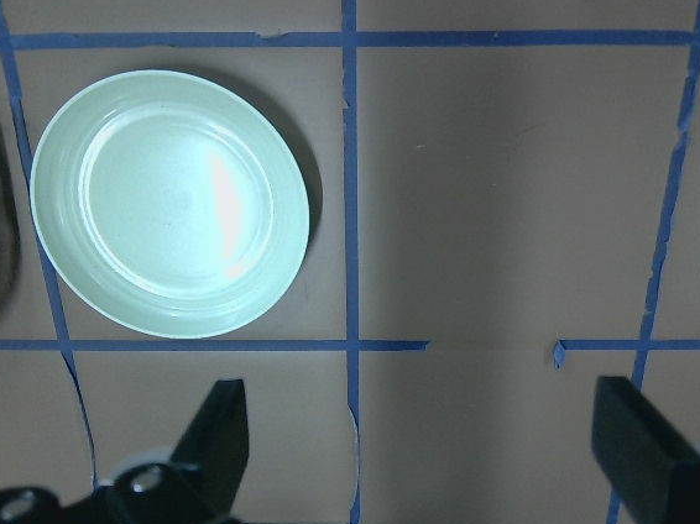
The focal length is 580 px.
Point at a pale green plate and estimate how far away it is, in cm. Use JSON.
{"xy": [171, 204], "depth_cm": 42.8}
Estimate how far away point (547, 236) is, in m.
0.441
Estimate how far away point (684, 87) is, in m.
0.404
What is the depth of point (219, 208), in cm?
42.9
